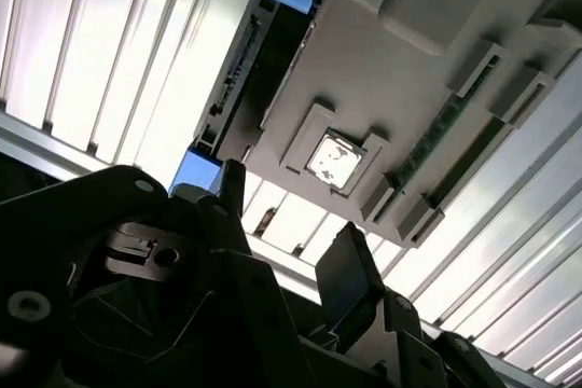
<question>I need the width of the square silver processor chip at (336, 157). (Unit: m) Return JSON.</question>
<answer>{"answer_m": 0.032}</answer>
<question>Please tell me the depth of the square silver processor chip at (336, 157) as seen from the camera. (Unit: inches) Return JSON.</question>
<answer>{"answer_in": 12.8}</answer>
